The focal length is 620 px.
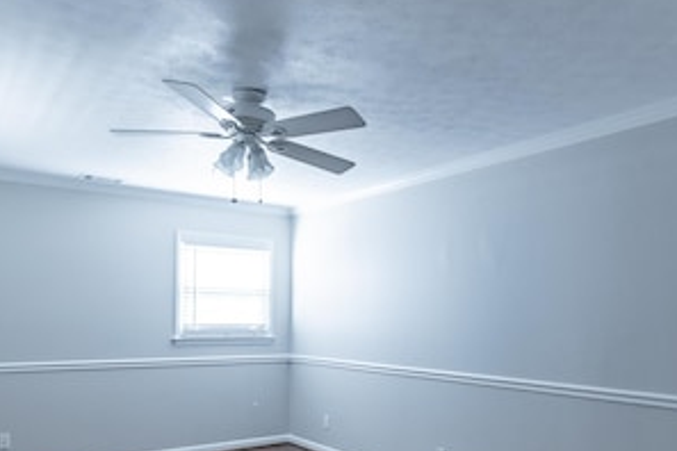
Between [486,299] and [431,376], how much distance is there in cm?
81

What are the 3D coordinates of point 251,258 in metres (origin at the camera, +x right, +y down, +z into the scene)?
(-0.88, 0.37, 6.30)

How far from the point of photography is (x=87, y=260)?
5303mm

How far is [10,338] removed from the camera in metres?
4.87

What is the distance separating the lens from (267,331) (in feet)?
20.7

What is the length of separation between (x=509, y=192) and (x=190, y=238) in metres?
3.06

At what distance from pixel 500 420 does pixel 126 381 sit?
323 cm

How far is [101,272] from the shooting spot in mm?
5367

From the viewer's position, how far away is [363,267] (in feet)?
18.0

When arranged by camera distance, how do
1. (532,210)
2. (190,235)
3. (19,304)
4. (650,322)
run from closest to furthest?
1. (650,322)
2. (532,210)
3. (19,304)
4. (190,235)

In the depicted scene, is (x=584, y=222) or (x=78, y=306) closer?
(x=584, y=222)

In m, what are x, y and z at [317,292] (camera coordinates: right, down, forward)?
(-0.20, 0.69, 6.07)

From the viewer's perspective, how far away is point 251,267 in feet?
20.6

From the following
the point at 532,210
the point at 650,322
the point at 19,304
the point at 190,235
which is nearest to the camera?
the point at 650,322

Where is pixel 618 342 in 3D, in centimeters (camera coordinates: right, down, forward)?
(160, 68, 347)

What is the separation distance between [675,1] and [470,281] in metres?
2.42

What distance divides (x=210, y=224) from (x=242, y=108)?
3.15 metres

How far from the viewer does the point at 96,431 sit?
5.15 metres

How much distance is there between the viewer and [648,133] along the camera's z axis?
3483 millimetres

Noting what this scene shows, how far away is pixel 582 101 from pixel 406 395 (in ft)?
8.64

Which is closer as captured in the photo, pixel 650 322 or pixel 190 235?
pixel 650 322

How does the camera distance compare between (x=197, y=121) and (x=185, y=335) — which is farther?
(x=185, y=335)

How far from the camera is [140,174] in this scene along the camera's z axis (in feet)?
16.3
